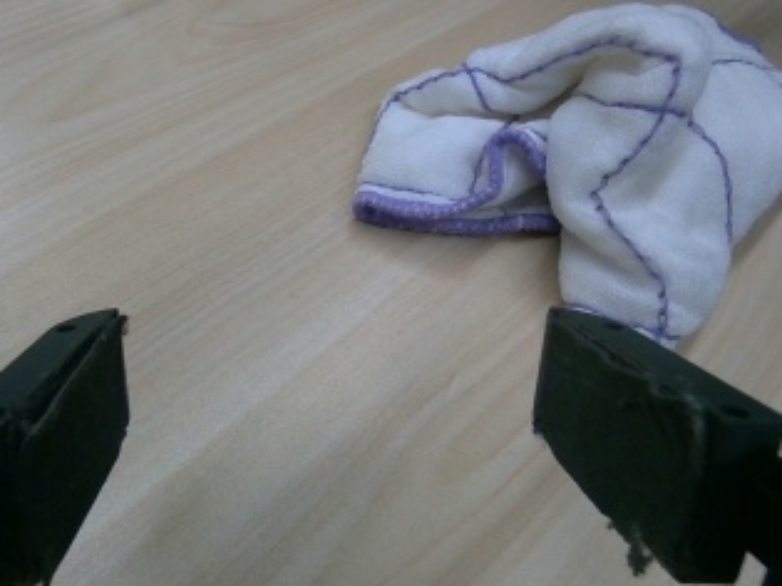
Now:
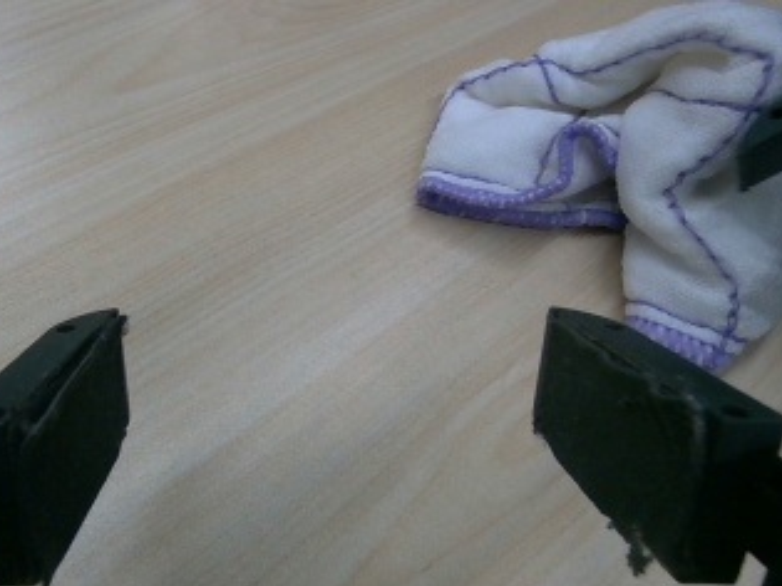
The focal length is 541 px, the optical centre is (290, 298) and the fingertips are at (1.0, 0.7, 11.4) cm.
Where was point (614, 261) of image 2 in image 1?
[552, 265]
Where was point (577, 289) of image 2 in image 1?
[516, 295]
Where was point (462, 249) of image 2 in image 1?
[402, 261]
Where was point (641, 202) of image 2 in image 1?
[570, 206]
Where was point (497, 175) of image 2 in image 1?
[431, 185]
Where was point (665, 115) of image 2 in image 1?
[587, 119]
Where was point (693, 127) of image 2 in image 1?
[613, 130]
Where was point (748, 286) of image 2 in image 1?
[675, 284]
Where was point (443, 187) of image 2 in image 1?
[377, 201]
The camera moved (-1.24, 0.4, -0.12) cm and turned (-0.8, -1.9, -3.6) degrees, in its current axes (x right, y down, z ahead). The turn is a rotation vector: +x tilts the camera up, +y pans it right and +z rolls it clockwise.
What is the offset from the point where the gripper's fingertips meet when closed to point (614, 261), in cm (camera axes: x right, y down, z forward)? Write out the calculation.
In image 1: (552, 265)
Lens distortion: small
Corrected for the turn = (552, 265) rotated by (0.8, 1.9, 3.6) degrees = (577, 274)
Disparity in x = 577 − 614 = -37 px
Pixels from centre = 577 − 290 = 287 px
Depth = (focal length × move right − pixels from centre × move ahead) ÷ disparity = (541 × (-1.24) − 287 × (-0.12)) ÷ (-37) = (-670.84 − (-34.44)) ÷ (-37) = -636.4 ÷ (-37) = 17.2 cm
Right of the camera = (x − centre x) × depth ÷ focal length = (614 − 290) × 17.2 ÷ 541 = 10.3 cm
Down from the camera = (y − centre y) × depth ÷ focal length = (261 − 298) × 17.2 ÷ 541 = -1.2 cm
From the fingertips = (right, down, depth) − fingertips = (10.3, -1.2, 17.2) − (1.0, 0.7, 11.4) = (9.3, -1.9, 5.8) cm
Would closing now pinch that exact spot? no
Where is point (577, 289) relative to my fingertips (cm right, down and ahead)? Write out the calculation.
In image 1: (516, 295)
Lens distortion: small
Corrected for the turn = (516, 295) rotated by (0.8, 1.9, 3.6) degrees = (537, 302)
Disparity in x = 537 − 577 = -40 px
Pixels from centre = 537 − 290 = 247 px
Depth = (focal length × move right − pixels from centre × move ahead) ÷ disparity = (541 × (-1.24) − 247 × (-0.12)) ÷ (-40) = (-670.84 − (-29.64)) ÷ (-40) = -641.2 ÷ (-40) = 16.0 cm
Right of the camera = (x − centre x) × depth ÷ focal length = (577 − 290) × 16.0 ÷ 541 = 8.5 cm
Down from the camera = (y − centre y) × depth ÷ focal length = (289 − 298) × 16.0 ÷ 541 = -0.3 cm
From the fingertips = (right, down, depth) − fingertips = (8.5, -0.3, 16.0) − (1.0, 0.7, 11.4) = (7.5, -1.0, 4.6) cm
Would closing now pinch that exact spot? no
